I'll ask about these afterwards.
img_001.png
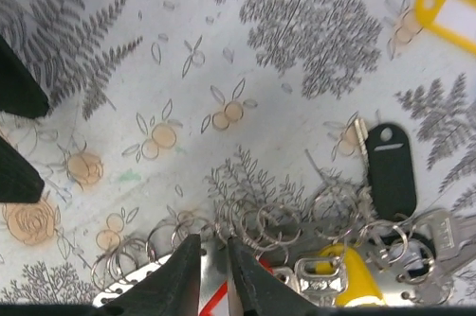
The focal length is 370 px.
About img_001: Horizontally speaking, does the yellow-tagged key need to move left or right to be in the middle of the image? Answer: left
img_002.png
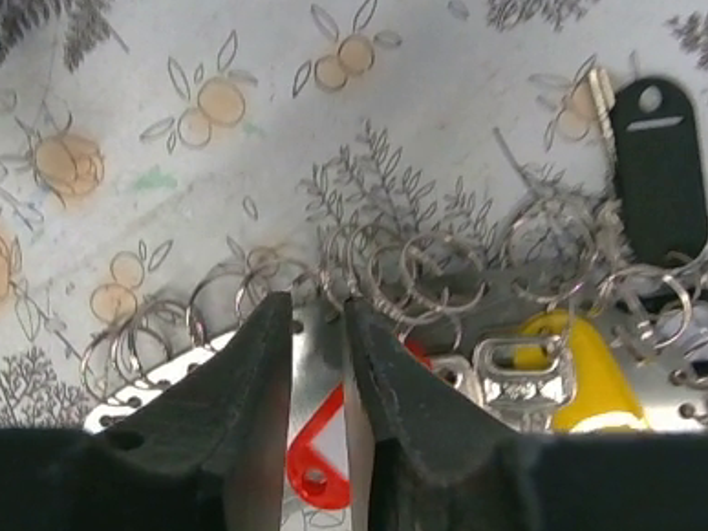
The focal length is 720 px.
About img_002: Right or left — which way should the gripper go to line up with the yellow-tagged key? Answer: right
